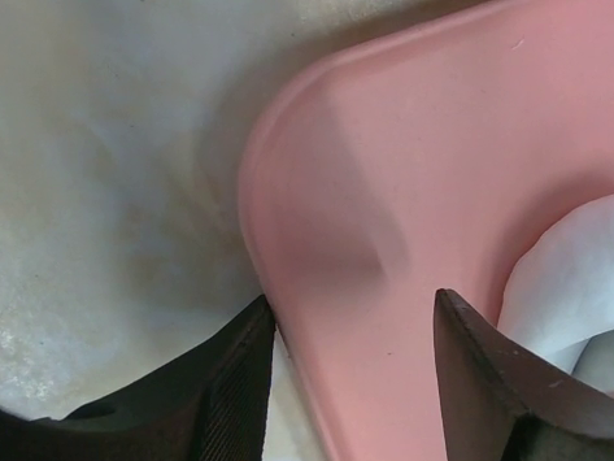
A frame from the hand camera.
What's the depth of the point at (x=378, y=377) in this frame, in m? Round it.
0.18 m
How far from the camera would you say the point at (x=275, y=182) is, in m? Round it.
0.14 m
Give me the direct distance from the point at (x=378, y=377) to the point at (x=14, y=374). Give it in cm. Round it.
10 cm
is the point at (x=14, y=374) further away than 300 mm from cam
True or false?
false
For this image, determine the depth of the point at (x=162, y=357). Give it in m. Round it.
0.15 m
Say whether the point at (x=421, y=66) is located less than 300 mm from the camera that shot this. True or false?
true
